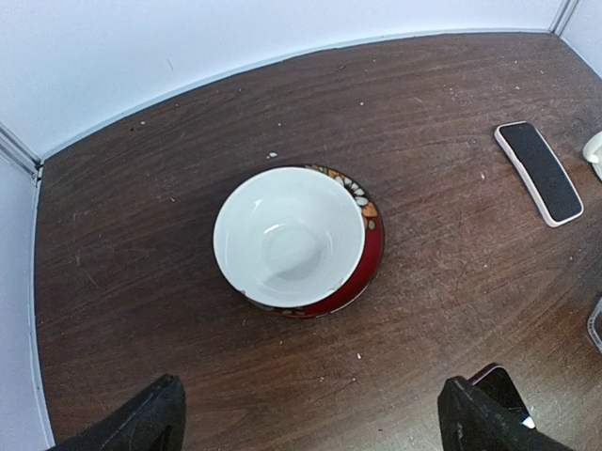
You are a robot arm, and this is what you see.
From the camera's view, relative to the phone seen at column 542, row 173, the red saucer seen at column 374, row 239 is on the left.
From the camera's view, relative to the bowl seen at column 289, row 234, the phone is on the right.
